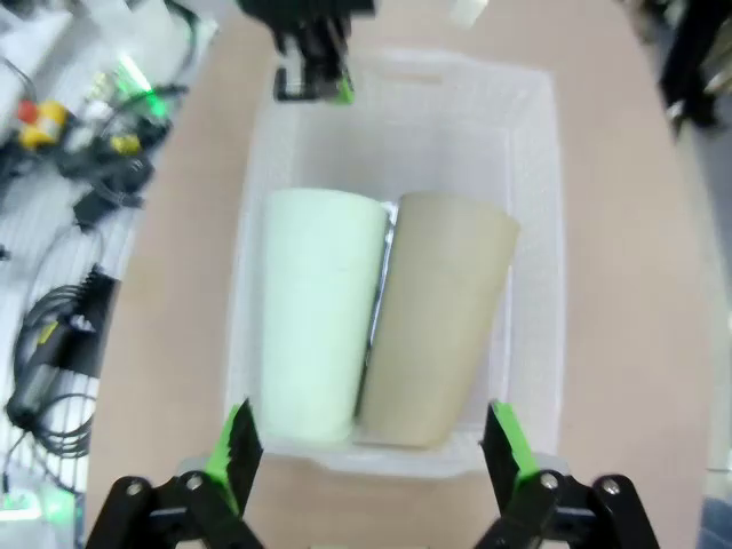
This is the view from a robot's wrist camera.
Find the true width of the mint green cup at (321, 343). Answer in a sentence.
=> Side to side, the width of the mint green cup at (321, 343) is about 7.2 centimeters.
Compute the real length of the mint green cup at (321, 343). Answer in a sentence.
=> A ruler laid along the mint green cup at (321, 343) would read about 15.6 centimeters.
Could you tell me how far apart the mint green cup at (321, 343) and the tan cup at (440, 332) really are? Answer in a sentence.
=> Between the mint green cup at (321, 343) and the tan cup at (440, 332), the distance is 7.0 centimeters.
